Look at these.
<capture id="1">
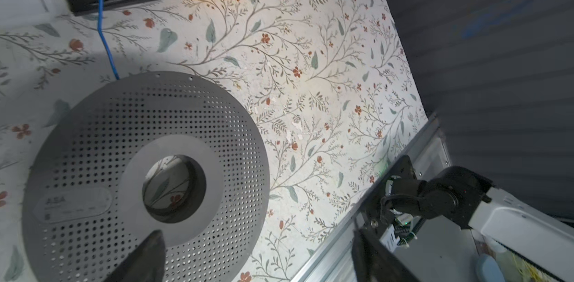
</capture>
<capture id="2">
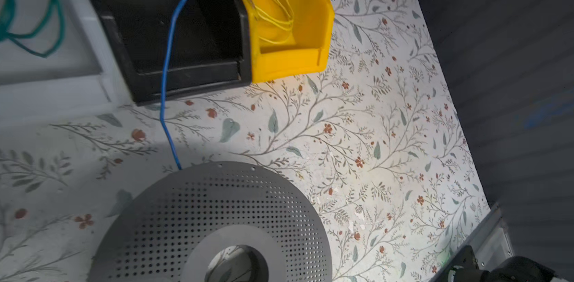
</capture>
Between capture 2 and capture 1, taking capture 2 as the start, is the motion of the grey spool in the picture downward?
no
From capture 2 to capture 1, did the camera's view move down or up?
down
